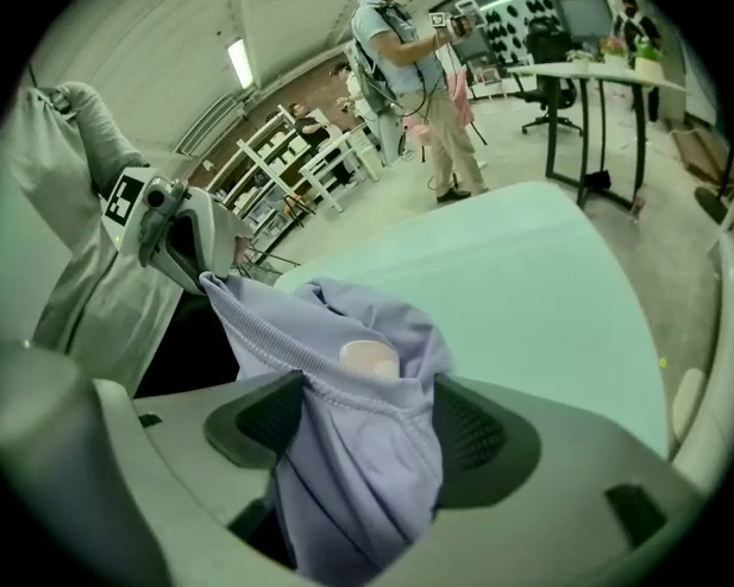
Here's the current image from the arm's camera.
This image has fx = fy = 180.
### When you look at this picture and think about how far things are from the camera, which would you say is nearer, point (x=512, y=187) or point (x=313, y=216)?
point (x=512, y=187)

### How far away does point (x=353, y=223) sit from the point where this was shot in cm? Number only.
202

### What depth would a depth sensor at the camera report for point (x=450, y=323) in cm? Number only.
16

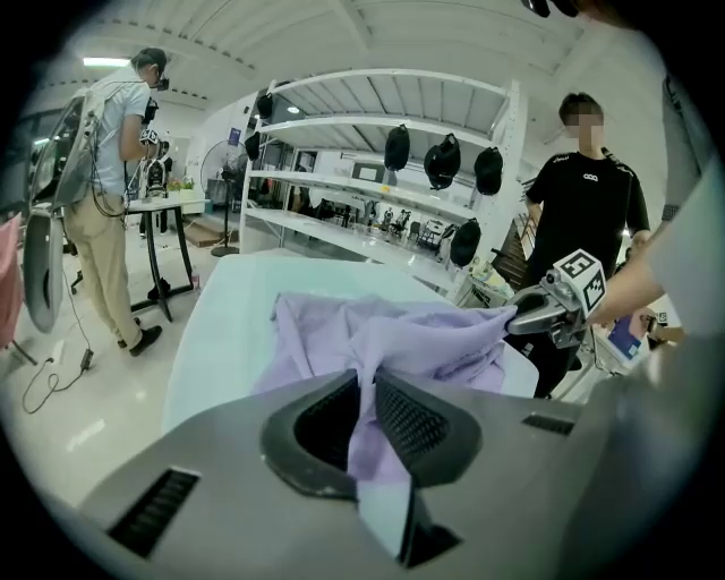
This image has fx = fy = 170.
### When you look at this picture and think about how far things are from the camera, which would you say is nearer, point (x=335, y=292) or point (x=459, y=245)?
point (x=335, y=292)

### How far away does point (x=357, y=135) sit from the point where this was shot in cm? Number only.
105

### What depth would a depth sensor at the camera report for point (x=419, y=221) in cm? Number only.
573

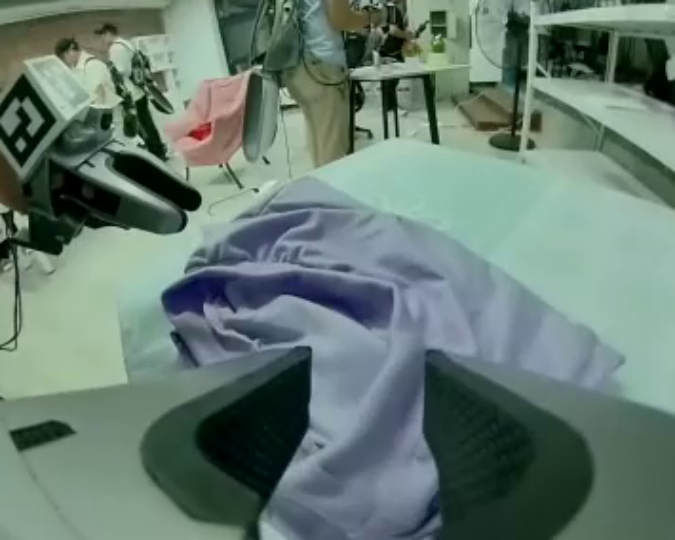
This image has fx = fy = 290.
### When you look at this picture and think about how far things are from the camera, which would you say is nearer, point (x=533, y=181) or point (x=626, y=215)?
point (x=626, y=215)

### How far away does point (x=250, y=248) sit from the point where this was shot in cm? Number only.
31

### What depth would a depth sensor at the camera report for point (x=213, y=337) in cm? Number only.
25

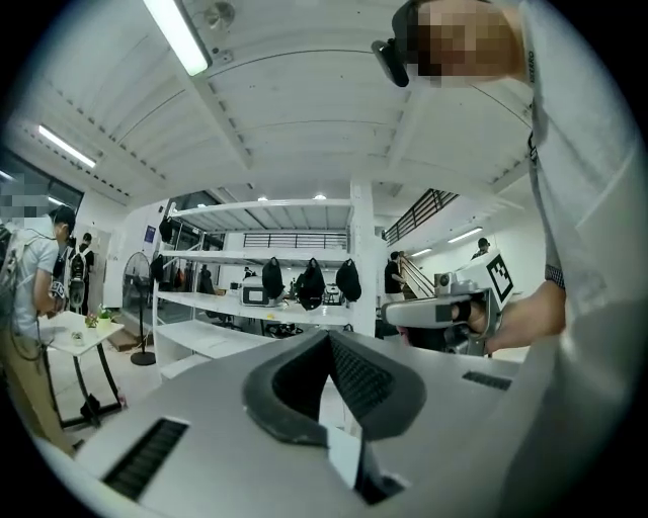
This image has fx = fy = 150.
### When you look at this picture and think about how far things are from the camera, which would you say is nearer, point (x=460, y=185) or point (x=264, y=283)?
point (x=264, y=283)

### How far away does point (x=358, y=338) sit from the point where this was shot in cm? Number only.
10

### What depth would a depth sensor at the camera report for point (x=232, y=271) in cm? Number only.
578

